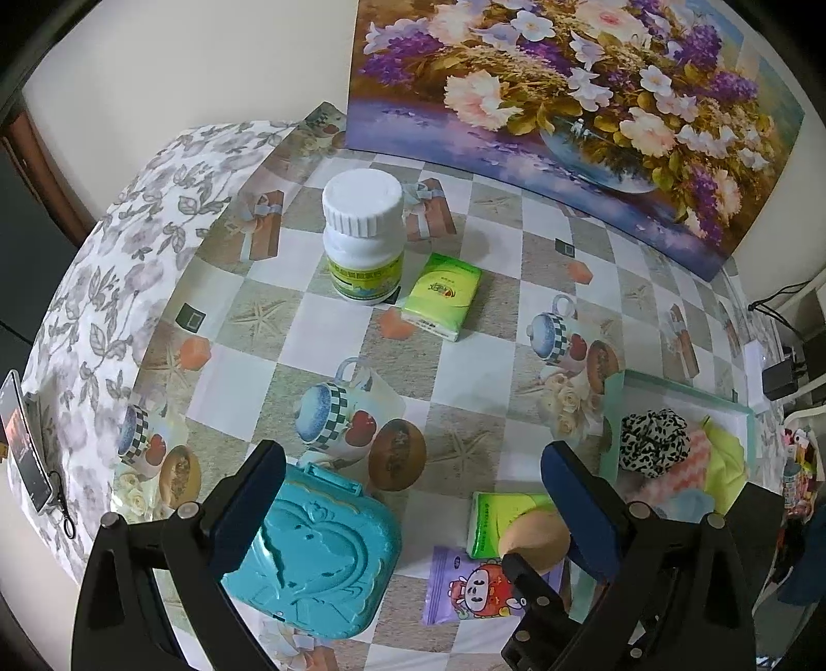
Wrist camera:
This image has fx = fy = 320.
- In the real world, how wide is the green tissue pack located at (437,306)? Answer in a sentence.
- The green tissue pack located at (437,306) has a width of 0.046 metres.
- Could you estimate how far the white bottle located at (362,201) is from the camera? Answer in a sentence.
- The estimated depth of the white bottle located at (362,201) from the camera is 0.170 metres.
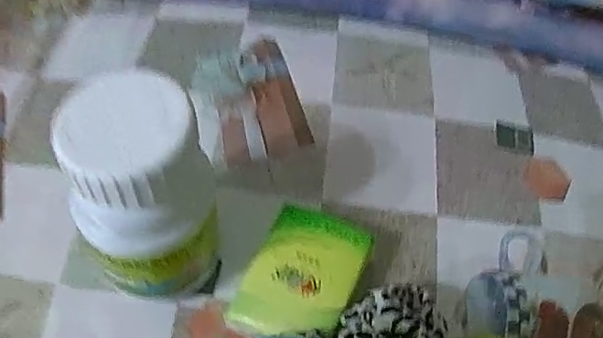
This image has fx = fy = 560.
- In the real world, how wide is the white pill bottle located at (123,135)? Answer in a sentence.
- The white pill bottle located at (123,135) has a width of 0.054 metres.
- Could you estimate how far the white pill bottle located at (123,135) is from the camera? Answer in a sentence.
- The estimated depth of the white pill bottle located at (123,135) from the camera is 0.181 metres.
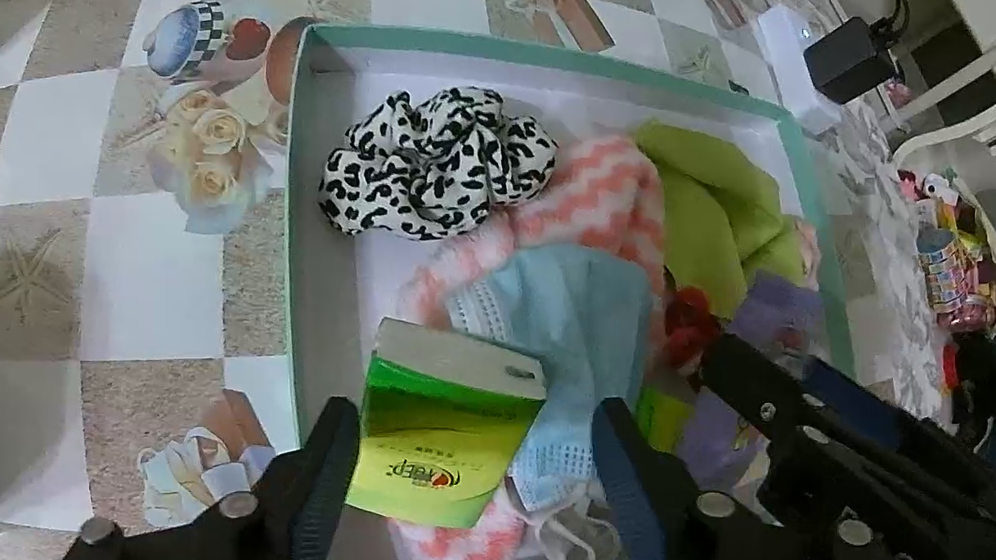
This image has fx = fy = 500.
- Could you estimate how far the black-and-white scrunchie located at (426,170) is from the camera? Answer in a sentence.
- The estimated depth of the black-and-white scrunchie located at (426,170) from the camera is 0.170 metres.
